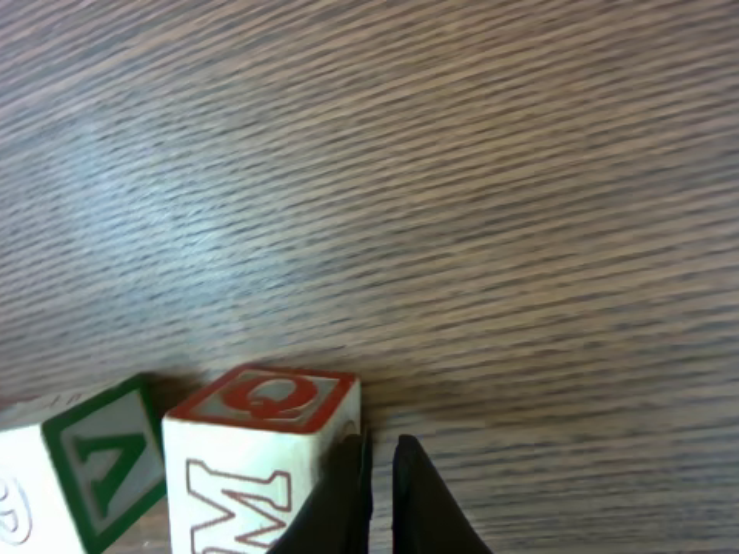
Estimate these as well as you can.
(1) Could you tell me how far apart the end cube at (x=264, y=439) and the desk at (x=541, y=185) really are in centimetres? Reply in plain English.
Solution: roughly 6.8 centimeters
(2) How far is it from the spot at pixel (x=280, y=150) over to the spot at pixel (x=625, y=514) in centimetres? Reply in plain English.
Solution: Somewhere around 10.4 centimeters.
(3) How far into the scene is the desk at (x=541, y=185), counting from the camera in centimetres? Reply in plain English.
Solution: Approximately 9.5 centimeters.
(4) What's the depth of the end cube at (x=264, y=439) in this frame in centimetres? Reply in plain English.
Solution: About 8.4 centimeters.
